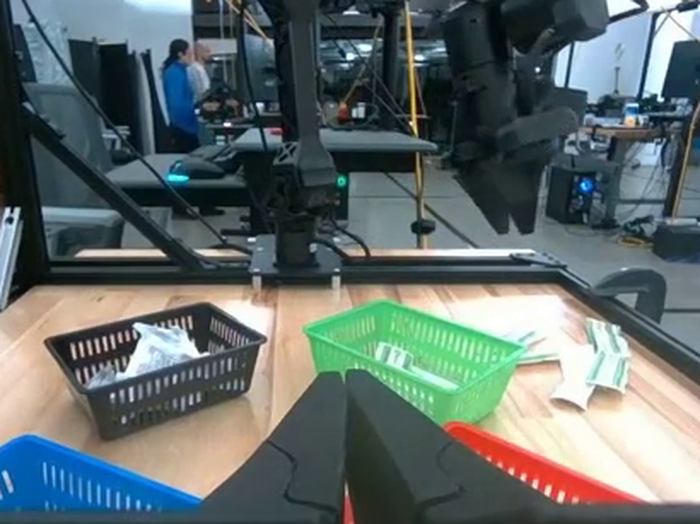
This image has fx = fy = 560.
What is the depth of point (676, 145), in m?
3.429
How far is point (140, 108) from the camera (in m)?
3.268
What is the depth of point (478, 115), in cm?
50.5
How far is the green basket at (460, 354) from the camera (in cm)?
45.7
